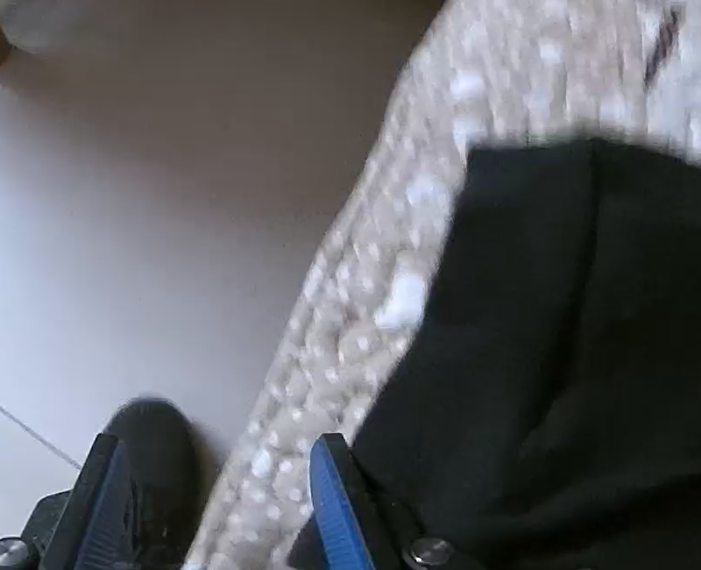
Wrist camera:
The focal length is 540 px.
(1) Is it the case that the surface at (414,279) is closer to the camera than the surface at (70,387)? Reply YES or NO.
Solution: YES
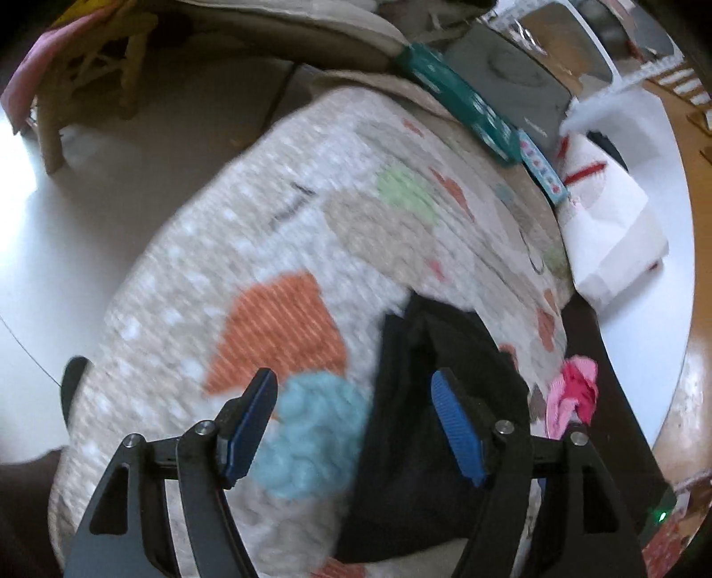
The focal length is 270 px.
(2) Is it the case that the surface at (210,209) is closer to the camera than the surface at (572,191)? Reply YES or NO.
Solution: YES
